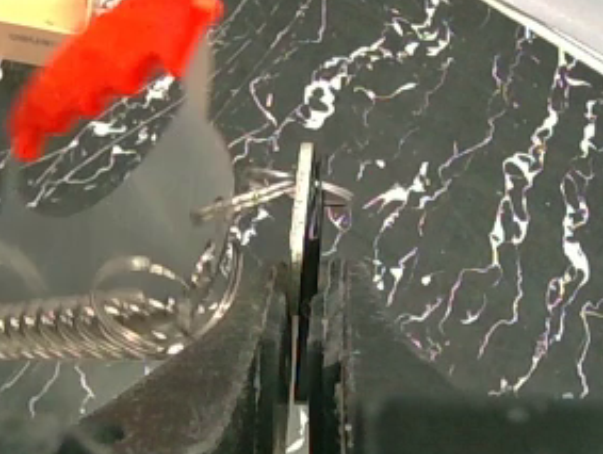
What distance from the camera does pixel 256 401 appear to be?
3.48 inches

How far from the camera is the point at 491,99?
0.642 meters

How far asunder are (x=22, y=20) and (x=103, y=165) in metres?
0.120

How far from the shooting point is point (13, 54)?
0.553 meters

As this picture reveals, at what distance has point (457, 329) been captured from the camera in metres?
0.554

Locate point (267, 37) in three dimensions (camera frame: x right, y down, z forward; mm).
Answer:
(-25, -141, 616)

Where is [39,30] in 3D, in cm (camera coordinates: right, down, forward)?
(-16.4, -12.3, 52.9)

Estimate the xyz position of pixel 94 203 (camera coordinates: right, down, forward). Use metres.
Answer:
(-0.128, -0.015, 0.529)

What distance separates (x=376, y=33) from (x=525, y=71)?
0.416 feet

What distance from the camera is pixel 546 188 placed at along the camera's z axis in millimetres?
618

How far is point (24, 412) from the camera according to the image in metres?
0.474

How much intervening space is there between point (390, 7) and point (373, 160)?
144 millimetres

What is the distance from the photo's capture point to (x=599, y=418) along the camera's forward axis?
0.034 m

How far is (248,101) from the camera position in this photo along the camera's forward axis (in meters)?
0.589

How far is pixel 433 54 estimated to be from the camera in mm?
647
